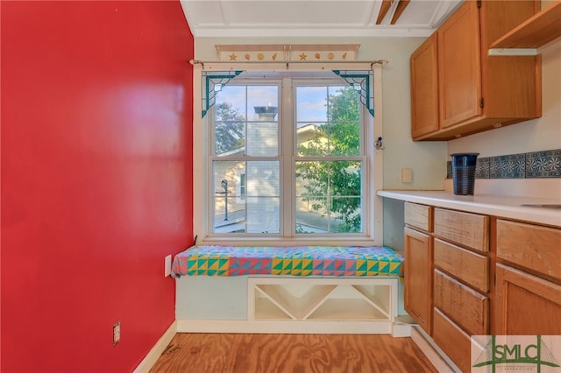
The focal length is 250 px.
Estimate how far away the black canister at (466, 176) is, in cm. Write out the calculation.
Edge pixels: (464, 153), (464, 195)
True size ≈ 25.0 cm
Size in the image = 195 − 153 = 42 px
Distance = focal length × true size / size in the image = 250 × 25.0 / 42 = 148.8 cm
